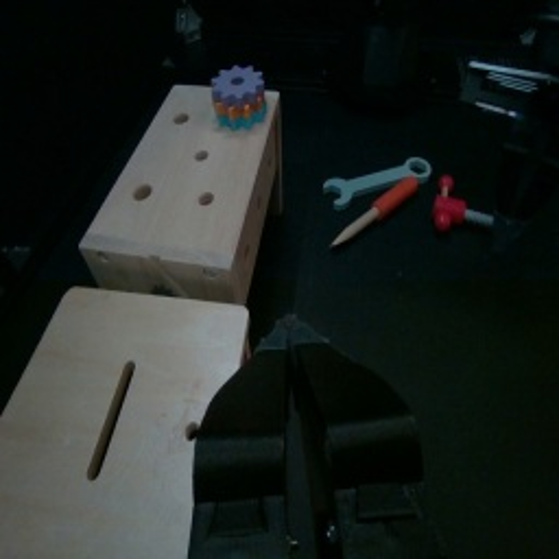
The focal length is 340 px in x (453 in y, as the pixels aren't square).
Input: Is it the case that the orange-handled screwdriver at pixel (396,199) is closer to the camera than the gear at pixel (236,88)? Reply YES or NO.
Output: NO
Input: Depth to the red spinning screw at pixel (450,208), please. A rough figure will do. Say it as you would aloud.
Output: thirty-three centimetres
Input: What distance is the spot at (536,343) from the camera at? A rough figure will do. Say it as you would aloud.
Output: twenty-seven centimetres
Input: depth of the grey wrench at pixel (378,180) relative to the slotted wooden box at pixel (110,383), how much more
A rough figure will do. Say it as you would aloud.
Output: seventeen centimetres
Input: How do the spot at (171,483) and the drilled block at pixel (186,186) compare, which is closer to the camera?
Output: the spot at (171,483)
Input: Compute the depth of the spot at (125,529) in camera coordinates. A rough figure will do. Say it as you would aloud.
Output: fifteen centimetres
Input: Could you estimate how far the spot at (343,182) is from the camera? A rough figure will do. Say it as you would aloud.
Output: thirty-six centimetres
